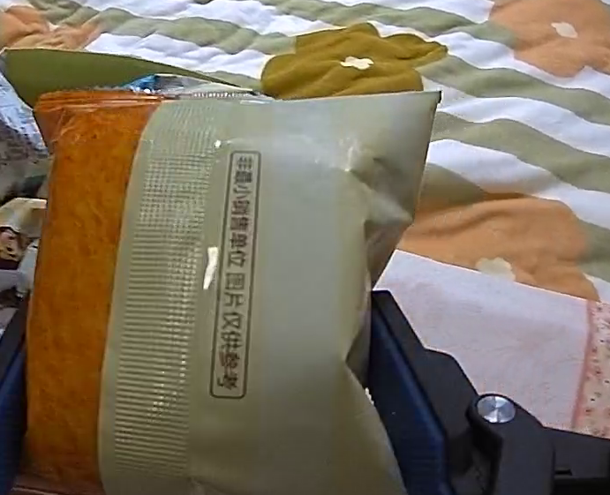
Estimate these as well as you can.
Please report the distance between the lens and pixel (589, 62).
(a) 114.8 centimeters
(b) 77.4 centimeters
(b)
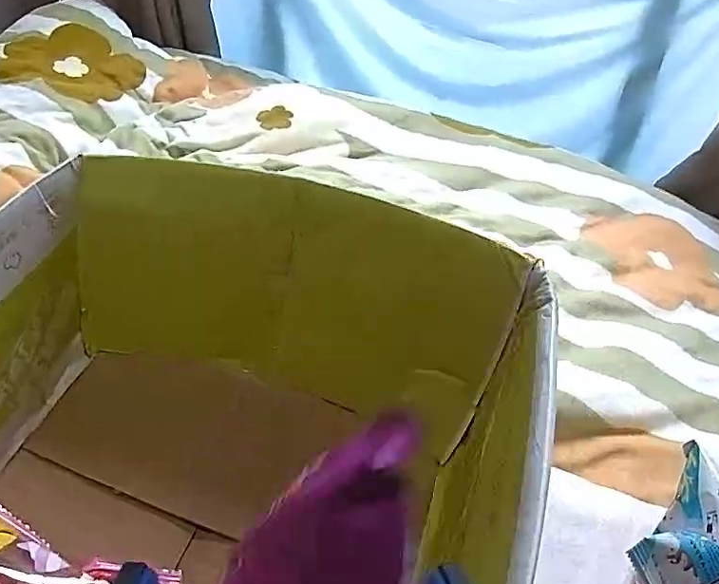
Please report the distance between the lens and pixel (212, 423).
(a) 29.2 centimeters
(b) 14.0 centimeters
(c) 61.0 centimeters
(a)
